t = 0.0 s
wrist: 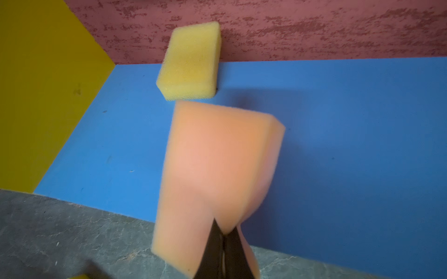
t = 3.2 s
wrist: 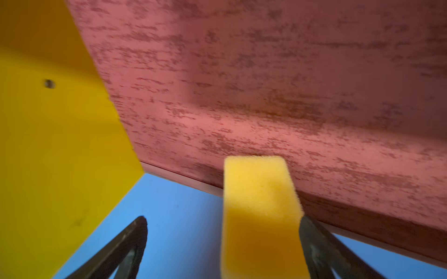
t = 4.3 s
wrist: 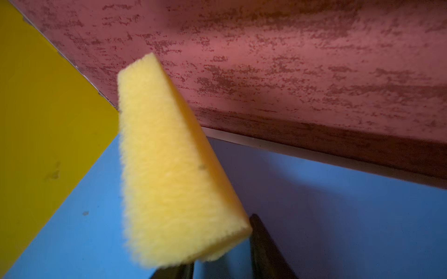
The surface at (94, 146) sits 16 centimeters from the camera.
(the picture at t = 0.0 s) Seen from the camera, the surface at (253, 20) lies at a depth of 27 centimeters.
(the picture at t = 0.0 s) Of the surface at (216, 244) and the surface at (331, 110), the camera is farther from the surface at (331, 110).
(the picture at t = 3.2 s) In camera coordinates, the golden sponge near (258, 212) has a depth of 14 centimeters.
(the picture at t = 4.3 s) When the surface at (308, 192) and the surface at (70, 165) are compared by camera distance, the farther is the surface at (70, 165).
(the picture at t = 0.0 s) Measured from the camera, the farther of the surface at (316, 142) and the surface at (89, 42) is the surface at (89, 42).
